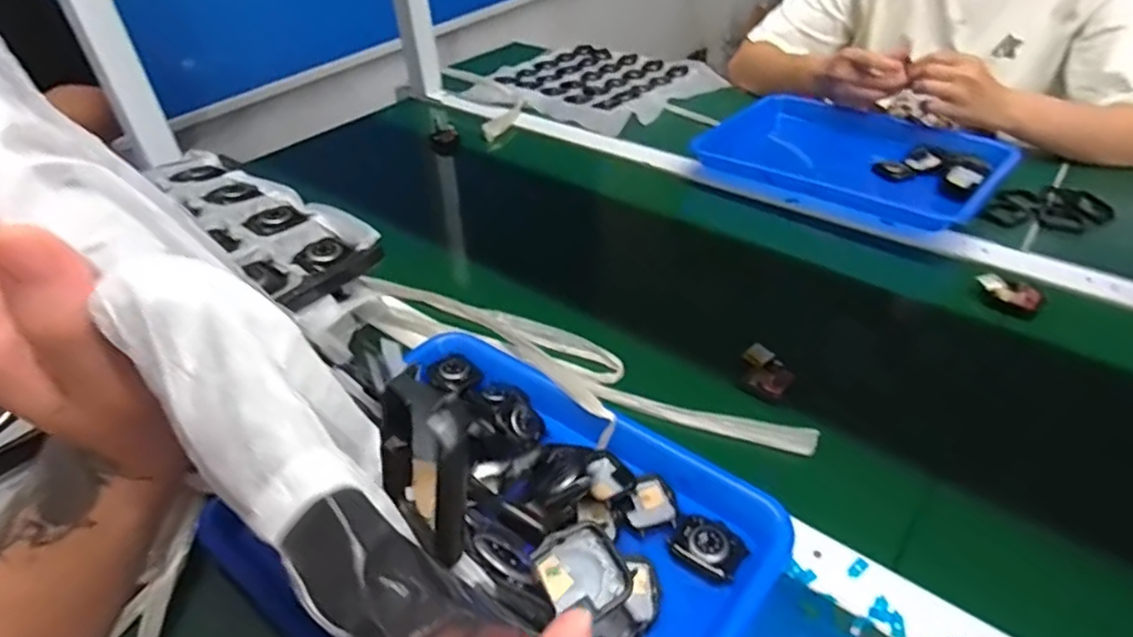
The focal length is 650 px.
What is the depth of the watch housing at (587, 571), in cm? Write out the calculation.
Endpoints: (559, 530), (605, 614)
Real size ≈ 4.2 cm
Size in the image = √((605 − 559)² + (614 − 530)²) = 96 px
Distance = focal length × real size ÷ size in the image = 650 × 4.2 ÷ 96 = 28.4 cm
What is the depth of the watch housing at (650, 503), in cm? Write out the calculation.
Endpoints: (646, 475), (645, 531)
Real size ≈ 3.9 cm
Size in the image = √((646 − 645)² + (531 − 475)²) = 56 px
Distance = focal length × real size ÷ size in the image = 650 × 3.9 ÷ 56 = 45.3 cm
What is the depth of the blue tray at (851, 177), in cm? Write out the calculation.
Endpoints: (709, 128), (992, 198)
Real size ≈ 36.1 cm
Size in the image = √((992 − 709)² + (198 − 128)²) = 292 px
Distance = focal length × real size ÷ size in the image = 650 × 36.1 ÷ 292 = 80.4 cm
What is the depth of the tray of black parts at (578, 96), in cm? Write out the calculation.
Endpoints: (461, 96), (728, 84)
Real size ≈ 45.1 cm
Size in the image = √((728 − 461)² + (96 − 84)²) = 267 px
Distance = focal length × real size ÷ size in the image = 650 × 45.1 ÷ 267 = 109.8 cm
